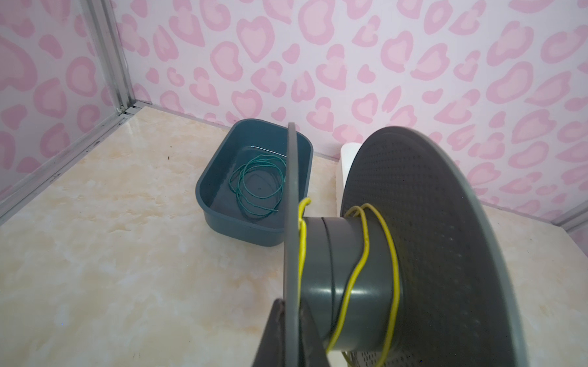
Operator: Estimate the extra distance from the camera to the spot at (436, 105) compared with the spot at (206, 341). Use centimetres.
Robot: 22.2
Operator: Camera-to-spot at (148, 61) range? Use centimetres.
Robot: 48.0
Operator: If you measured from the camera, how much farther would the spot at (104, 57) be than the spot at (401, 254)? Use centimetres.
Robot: 33.4
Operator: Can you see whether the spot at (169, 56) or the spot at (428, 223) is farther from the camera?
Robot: spot at (169, 56)
